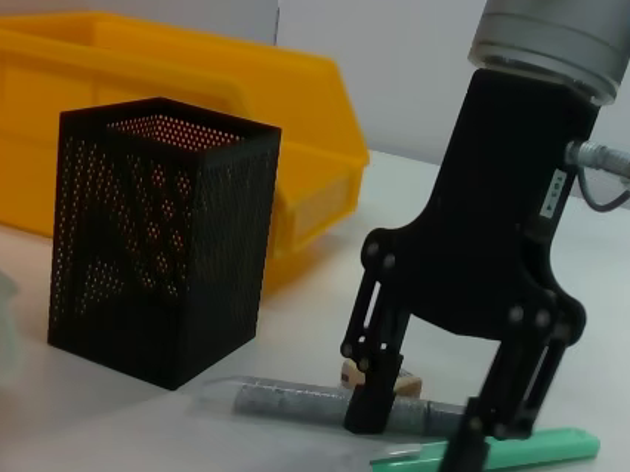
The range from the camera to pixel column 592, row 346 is 50.1 centimeters.
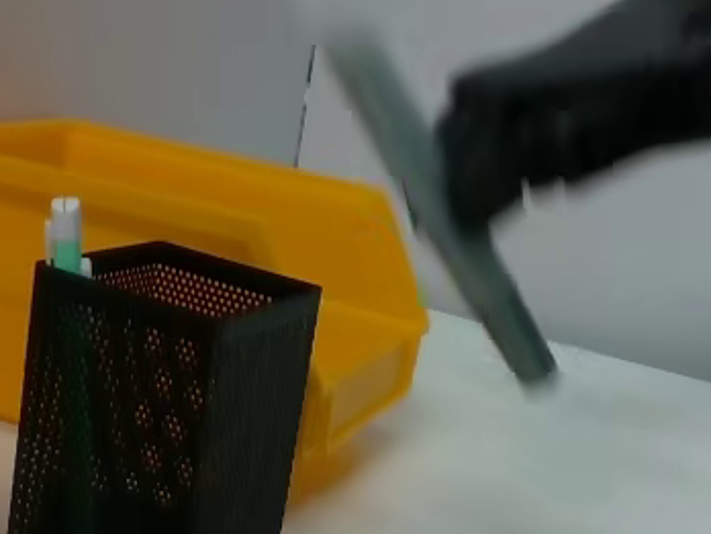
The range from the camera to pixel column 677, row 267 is 86.7 centimeters.
